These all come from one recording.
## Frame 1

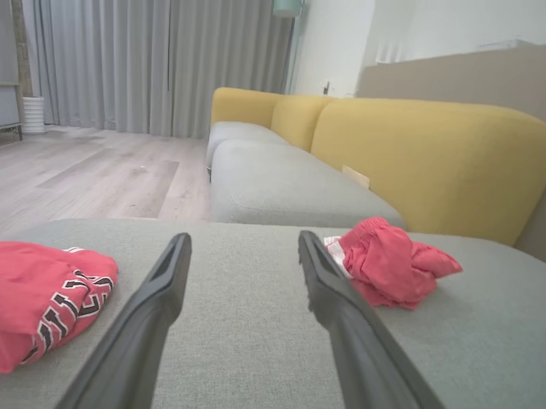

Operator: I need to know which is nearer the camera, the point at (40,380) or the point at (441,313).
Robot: the point at (40,380)
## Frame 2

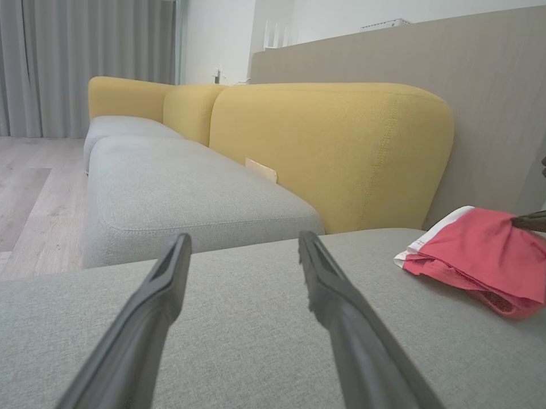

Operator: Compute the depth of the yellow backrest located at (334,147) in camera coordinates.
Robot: around 31.1 inches
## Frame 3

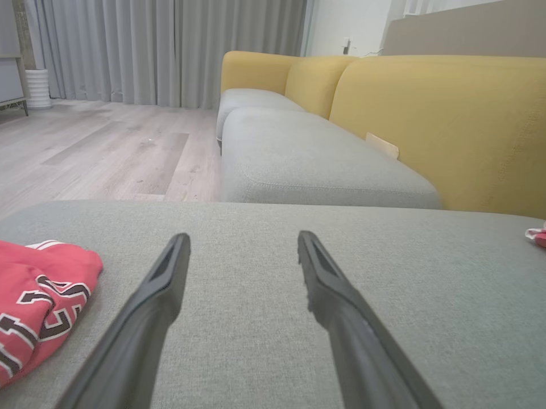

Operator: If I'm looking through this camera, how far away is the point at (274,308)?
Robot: around 10.2 inches
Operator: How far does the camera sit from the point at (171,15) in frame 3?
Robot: around 120.9 inches
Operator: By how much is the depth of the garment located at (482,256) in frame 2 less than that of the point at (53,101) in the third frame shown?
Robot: 105.6 inches
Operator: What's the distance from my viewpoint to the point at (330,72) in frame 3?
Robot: around 66.7 inches
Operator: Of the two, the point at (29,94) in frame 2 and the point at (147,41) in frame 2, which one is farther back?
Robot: the point at (147,41) in frame 2
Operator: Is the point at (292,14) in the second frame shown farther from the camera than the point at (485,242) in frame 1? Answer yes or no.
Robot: yes
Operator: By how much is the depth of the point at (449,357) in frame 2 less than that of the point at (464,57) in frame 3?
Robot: 25.8 inches
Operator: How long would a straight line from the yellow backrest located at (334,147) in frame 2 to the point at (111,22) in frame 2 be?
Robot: around 129.8 inches
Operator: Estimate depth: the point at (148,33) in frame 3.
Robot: around 121.7 inches
